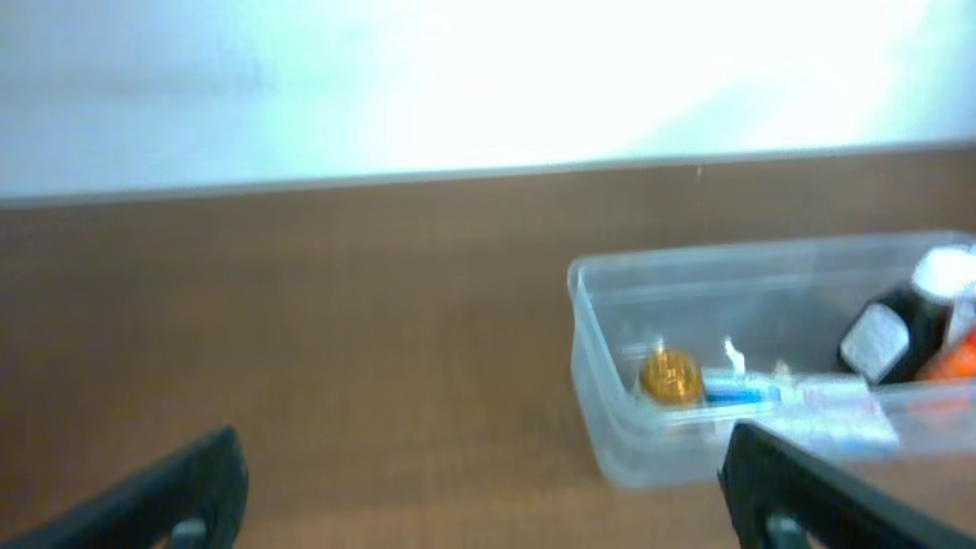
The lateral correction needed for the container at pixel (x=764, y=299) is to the right.
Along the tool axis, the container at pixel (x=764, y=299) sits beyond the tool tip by 0.272 meters.
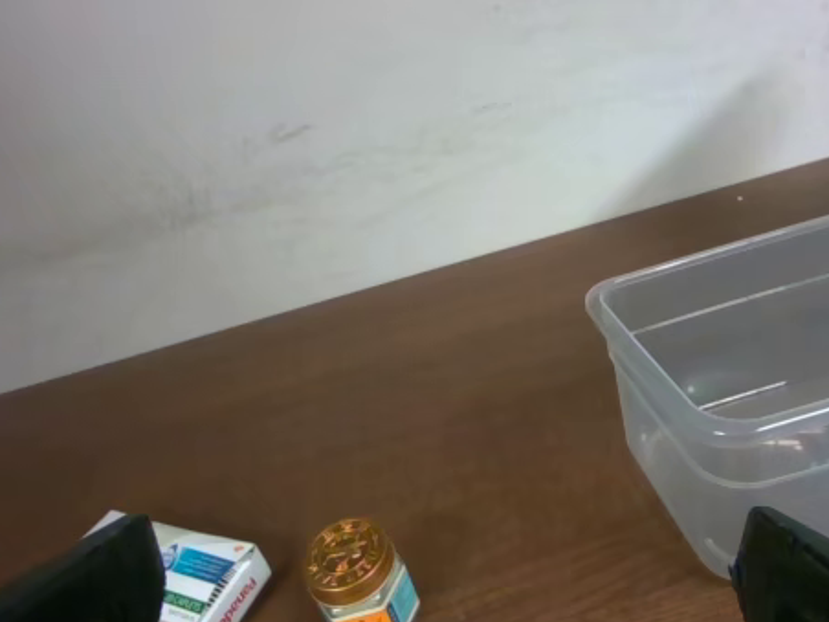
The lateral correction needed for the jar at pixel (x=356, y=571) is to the left.
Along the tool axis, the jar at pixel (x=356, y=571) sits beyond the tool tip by 0.111 meters.
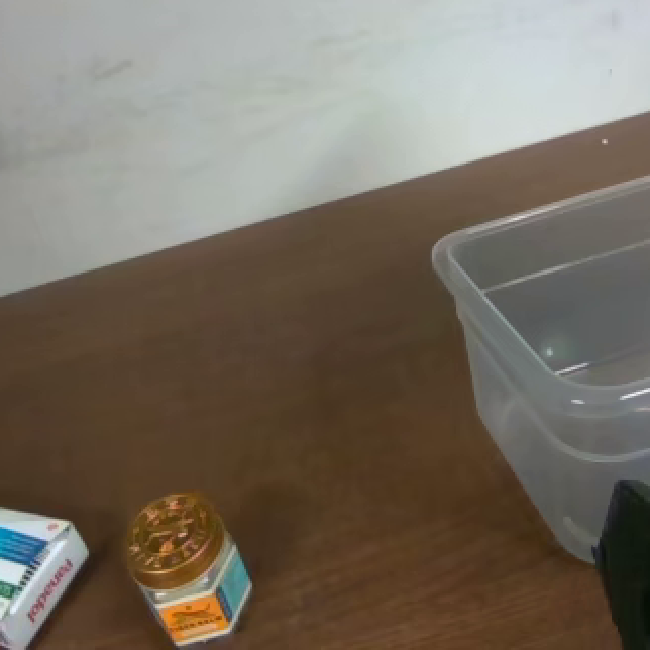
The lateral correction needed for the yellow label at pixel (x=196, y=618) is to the left.
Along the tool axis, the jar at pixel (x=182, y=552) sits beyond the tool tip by 0.112 meters.
